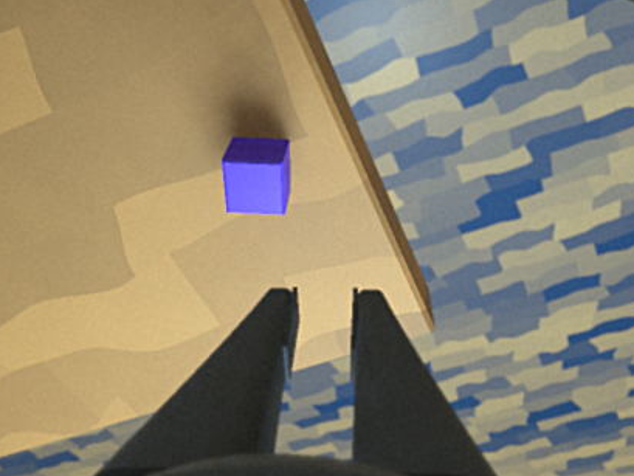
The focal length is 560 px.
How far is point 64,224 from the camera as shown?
8.04 inches

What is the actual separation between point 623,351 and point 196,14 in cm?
140.3

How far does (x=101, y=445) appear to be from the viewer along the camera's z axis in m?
1.59

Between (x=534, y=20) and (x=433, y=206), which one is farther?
(x=433, y=206)

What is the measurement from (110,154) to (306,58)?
0.07m

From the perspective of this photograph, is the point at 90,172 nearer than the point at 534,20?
Yes

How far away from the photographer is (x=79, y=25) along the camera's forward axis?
0.17 metres

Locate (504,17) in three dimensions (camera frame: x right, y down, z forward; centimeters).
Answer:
(31.4, -36.9, 90.7)

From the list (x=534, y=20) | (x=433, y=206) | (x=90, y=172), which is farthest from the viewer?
(x=433, y=206)

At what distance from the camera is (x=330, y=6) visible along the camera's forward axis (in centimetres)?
92.1

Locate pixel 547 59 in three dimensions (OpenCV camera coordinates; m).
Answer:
(0.402, -0.310, 0.938)

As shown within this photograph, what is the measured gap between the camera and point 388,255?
0.663 feet

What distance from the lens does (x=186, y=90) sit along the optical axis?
174 millimetres

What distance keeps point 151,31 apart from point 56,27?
0.089ft

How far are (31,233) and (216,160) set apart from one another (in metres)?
0.07

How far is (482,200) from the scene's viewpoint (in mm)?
1097

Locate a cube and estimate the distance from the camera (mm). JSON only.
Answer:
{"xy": [256, 175], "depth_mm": 168}

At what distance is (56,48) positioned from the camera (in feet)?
0.56
